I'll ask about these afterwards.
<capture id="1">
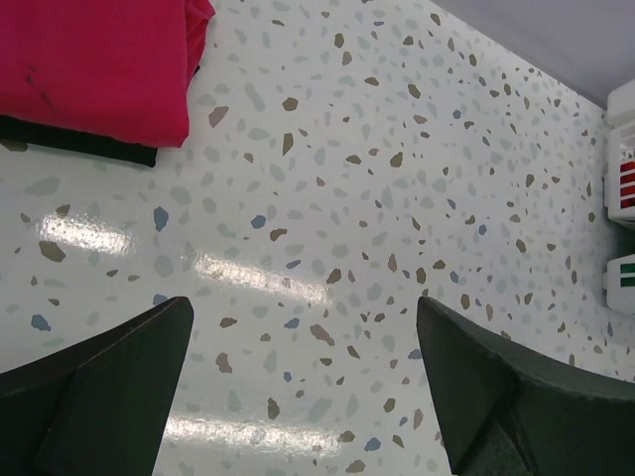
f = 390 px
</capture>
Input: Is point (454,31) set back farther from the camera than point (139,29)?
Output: Yes.
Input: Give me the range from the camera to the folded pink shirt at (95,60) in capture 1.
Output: 27.8 centimetres.
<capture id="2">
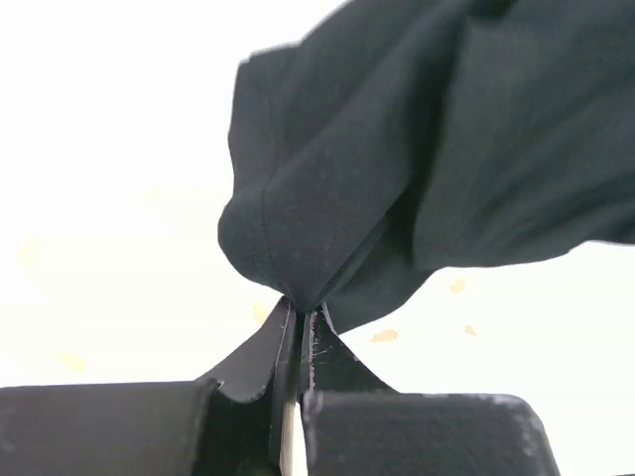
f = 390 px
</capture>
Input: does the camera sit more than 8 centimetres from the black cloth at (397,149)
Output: Yes.
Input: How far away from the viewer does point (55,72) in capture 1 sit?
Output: 26.4 centimetres.
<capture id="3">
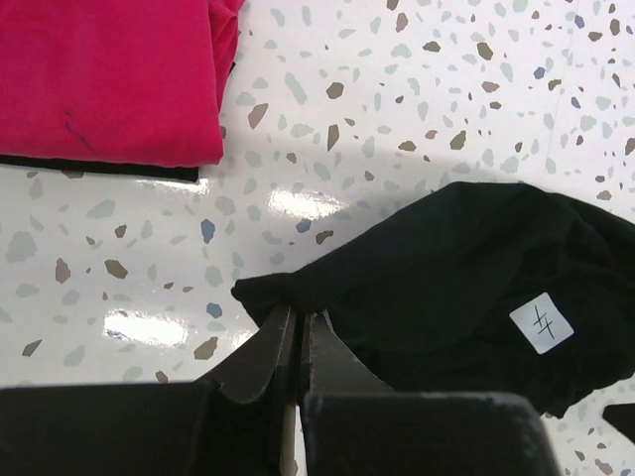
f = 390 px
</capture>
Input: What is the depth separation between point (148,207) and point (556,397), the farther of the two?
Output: 6.5 centimetres.
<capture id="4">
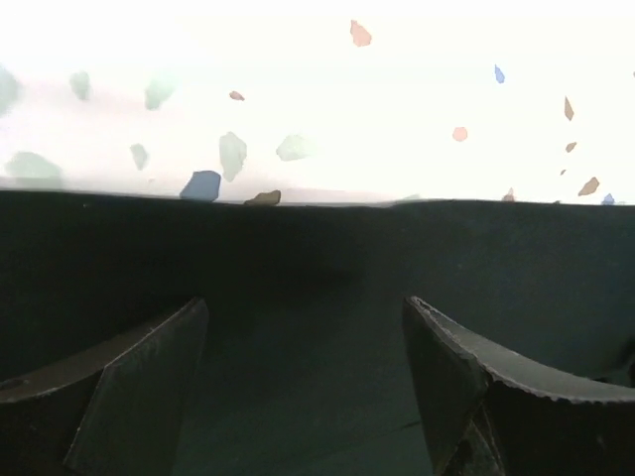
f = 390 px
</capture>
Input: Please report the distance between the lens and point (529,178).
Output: 20.4 centimetres.
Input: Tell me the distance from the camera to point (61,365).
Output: 8.3 centimetres.
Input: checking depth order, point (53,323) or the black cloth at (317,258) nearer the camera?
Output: Point (53,323).
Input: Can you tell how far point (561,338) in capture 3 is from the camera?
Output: 40.3 centimetres.
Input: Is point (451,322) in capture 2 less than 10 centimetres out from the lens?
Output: No.
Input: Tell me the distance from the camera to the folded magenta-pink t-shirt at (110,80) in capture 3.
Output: 27.4 centimetres.
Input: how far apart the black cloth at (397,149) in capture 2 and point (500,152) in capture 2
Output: 4.6 centimetres.
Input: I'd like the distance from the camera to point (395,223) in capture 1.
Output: 44.3 centimetres.
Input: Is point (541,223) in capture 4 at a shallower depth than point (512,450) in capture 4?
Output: No.
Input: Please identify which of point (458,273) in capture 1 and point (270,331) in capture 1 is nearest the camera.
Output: Point (270,331) in capture 1.
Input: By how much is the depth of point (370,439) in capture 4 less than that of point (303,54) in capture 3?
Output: 14.7 centimetres.
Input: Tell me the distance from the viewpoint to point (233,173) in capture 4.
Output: 14.1 centimetres.
